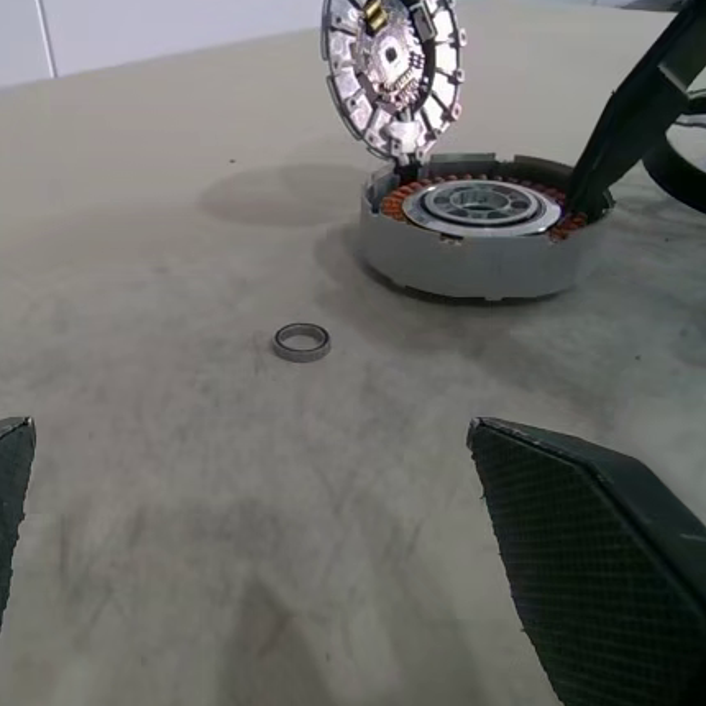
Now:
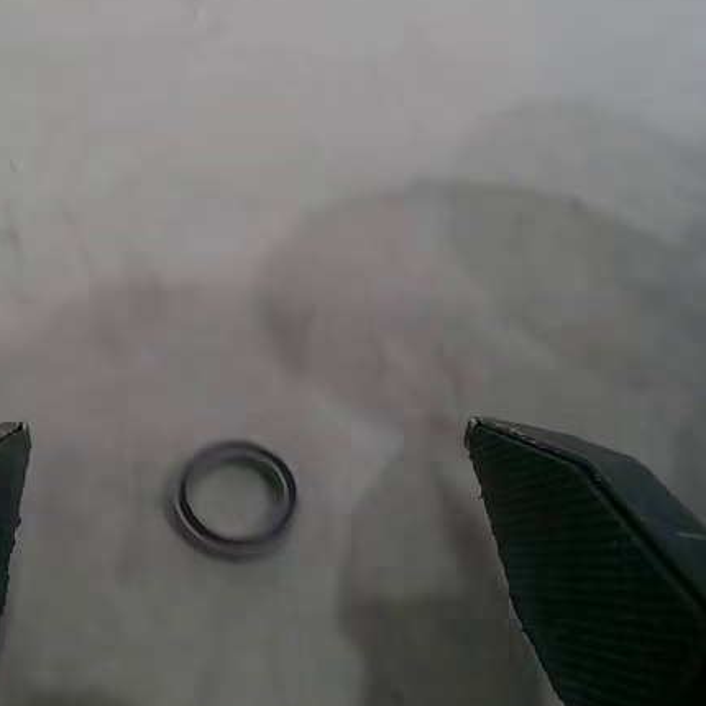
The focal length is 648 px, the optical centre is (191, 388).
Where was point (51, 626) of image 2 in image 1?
[245, 379]
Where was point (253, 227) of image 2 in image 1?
[295, 252]
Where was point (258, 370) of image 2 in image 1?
[311, 302]
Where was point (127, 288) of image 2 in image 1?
[238, 283]
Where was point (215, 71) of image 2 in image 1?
[257, 192]
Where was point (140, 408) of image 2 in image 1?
[259, 320]
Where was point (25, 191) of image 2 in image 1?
[173, 254]
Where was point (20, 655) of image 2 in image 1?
[235, 386]
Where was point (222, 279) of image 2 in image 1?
[284, 274]
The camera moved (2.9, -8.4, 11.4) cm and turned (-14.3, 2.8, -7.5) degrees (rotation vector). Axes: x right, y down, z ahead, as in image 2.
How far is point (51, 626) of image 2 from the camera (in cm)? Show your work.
Same point in image 1: (245, 379)
Lens distortion: small
Corrected for the turn = (245, 379) rotated by (14.3, -2.8, 7.5) degrees = (226, 219)
Parallax in y = 219 − 626 = -407 px
Pixels from centre = 219 − 388 = -169 px
Depth = (focal length × move down − pixels from centre × move ahead) ÷ parallax = (648 × (-8.4) − (-169) × 11.4) ÷ (-407) = (-5443.2 − (-1926.6)) ÷ (-407) = -3516.6 ÷ (-407) = 8.6 cm
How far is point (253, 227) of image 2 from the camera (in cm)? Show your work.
Same point in image 1: (295, 252)
Lens distortion: small
Corrected for the turn = (295, 252) rotated by (14.3, -2.8, 7.5) degrees = (300, 87)
Parallax in y = 87 − 227 = -140 px
Pixels from centre = 87 − 388 = -301 px
Depth = (focal length × move down − pixels from centre × move ahead) ÷ parallax = (648 × (-8.4) − (-301) × 11.4) ÷ (-140) = (-5443.2 − (-3431.4)) ÷ (-140) = -2011.8 ÷ (-140) = 14.4 cm
